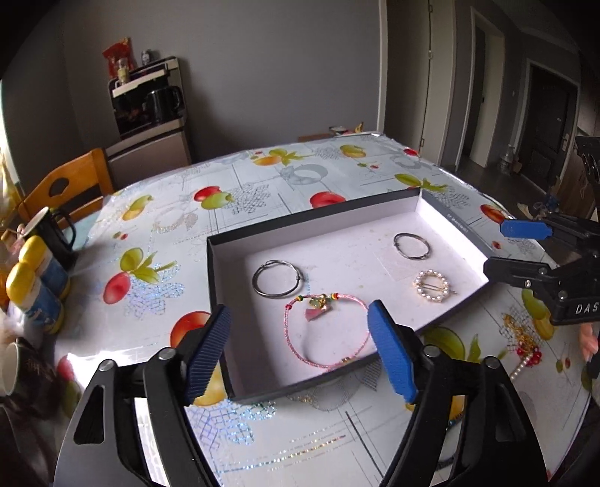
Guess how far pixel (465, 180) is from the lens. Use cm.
193.5 cm

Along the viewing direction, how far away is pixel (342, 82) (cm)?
118.7 cm

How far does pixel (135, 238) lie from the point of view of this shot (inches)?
12.1 in

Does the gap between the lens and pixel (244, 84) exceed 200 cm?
no

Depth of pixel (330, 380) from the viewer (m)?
0.163 m

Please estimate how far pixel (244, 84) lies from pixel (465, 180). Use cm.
227.1 cm

